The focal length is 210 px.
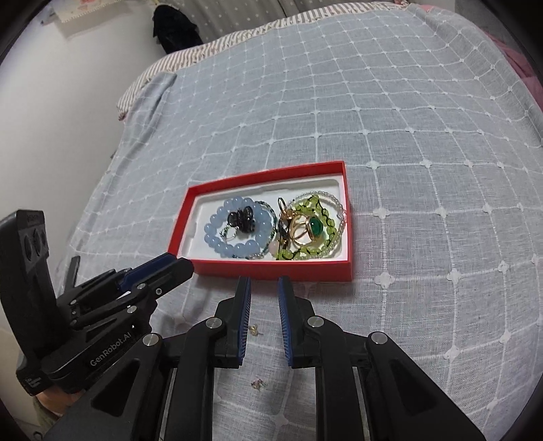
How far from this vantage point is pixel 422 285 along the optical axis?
139 millimetres

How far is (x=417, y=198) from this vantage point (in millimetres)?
180

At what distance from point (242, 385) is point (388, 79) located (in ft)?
1.893

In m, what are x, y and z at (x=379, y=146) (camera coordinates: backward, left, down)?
(-0.233, -0.152, -0.111)

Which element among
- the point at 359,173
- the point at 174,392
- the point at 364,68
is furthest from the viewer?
the point at 364,68

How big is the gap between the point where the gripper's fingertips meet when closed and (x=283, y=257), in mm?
43

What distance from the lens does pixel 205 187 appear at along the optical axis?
23.7 centimetres

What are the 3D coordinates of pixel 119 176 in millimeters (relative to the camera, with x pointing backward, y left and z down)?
(-573, 501, -180)

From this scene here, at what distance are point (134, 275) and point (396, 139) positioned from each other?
1.115 feet

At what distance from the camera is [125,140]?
0.708 meters

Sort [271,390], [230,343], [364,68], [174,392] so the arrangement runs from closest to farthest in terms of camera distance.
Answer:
1. [174,392]
2. [230,343]
3. [271,390]
4. [364,68]

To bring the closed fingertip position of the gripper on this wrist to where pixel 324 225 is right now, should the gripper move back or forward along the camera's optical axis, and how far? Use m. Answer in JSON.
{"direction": "forward", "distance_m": 0.037}

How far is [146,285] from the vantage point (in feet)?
0.417

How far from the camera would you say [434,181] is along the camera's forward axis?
176 millimetres

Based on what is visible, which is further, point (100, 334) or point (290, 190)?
point (290, 190)

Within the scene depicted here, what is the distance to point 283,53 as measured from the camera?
0.490 m

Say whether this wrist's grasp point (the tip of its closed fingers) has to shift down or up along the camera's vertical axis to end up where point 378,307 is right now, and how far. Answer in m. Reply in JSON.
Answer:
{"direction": "down", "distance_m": 0.030}

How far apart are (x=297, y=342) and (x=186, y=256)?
0.583 feet

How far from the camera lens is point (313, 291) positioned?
0.605 feet

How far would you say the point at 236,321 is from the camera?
0.260 ft

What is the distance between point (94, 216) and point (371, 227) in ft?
2.442

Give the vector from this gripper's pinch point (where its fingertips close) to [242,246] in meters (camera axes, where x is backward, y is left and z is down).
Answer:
(-0.058, 0.023, -0.021)

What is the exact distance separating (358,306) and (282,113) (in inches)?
13.74

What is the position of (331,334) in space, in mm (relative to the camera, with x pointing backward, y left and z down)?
(-71, -25, 41)

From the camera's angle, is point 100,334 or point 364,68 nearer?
point 100,334

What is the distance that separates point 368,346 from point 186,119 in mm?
703

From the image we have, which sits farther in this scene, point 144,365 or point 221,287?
point 221,287
